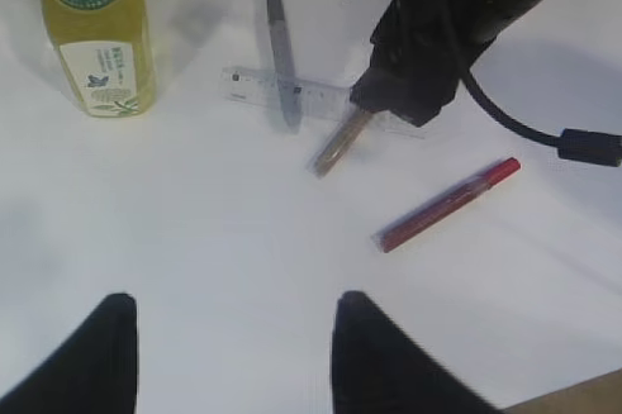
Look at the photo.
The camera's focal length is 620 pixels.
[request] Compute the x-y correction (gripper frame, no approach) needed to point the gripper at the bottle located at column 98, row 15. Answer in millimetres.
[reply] Left: 76 millimetres, up: 27 millimetres.
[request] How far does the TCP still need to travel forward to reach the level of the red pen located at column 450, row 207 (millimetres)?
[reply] 335 millimetres.
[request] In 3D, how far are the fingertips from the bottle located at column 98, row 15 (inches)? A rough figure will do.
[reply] 11 inches.
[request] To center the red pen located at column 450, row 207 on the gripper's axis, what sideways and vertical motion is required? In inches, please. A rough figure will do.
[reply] Right: 7 inches, down: 5 inches.
